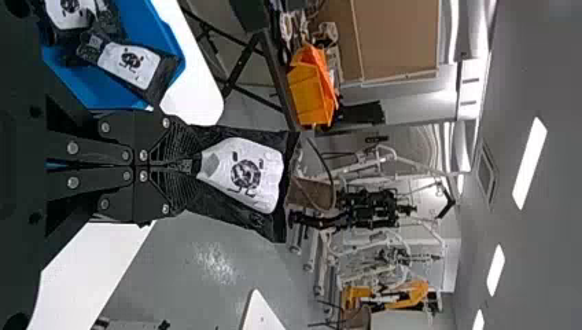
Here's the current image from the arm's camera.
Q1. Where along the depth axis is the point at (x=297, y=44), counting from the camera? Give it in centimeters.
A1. 148.0

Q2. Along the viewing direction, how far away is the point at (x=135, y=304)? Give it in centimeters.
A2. 141.9

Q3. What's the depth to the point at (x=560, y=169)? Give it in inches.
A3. 112.7

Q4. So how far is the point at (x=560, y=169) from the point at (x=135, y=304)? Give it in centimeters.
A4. 369.2

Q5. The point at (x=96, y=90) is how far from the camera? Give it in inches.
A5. 17.1

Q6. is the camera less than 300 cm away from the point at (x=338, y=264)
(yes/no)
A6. no

